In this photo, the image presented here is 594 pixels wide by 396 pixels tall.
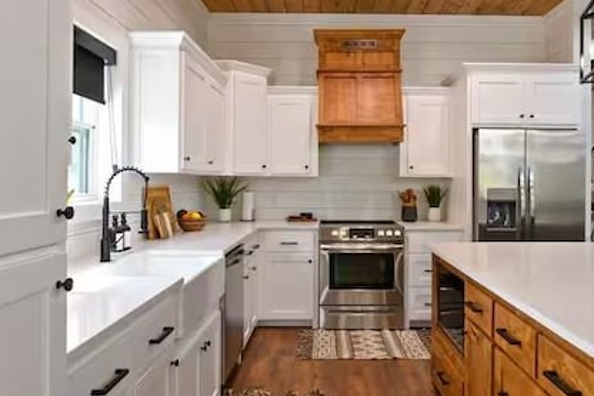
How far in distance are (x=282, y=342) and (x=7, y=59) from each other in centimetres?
370

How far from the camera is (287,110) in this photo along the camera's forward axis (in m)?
5.04

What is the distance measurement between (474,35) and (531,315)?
4296 millimetres

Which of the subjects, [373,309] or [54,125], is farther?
[373,309]

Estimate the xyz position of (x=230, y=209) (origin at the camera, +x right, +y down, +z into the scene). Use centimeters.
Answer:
(-63, 11, 524)

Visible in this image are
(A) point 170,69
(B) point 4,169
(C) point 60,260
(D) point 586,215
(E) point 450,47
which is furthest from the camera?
(E) point 450,47

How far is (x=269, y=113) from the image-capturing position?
5023 mm

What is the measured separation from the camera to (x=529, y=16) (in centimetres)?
519

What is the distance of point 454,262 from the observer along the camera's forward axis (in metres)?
2.58

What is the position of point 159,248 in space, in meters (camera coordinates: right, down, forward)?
(-0.78, 0.28, 3.13)

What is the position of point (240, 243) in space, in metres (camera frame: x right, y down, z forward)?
(-0.38, 0.31, 3.75)

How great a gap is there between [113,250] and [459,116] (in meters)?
3.22

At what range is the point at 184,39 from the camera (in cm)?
343

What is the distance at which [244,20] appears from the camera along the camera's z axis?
536 cm

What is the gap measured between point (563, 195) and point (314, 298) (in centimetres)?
227

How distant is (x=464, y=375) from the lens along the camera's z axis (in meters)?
2.54

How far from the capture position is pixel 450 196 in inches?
201

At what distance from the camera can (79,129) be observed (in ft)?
9.63

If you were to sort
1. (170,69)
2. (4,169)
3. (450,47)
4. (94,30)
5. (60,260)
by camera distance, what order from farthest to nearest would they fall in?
(450,47) > (170,69) > (94,30) > (60,260) > (4,169)

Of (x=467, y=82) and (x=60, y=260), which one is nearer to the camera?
(x=60, y=260)

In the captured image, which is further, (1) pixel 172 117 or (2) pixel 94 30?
(1) pixel 172 117

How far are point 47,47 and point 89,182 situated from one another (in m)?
1.97

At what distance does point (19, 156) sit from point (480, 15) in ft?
16.6
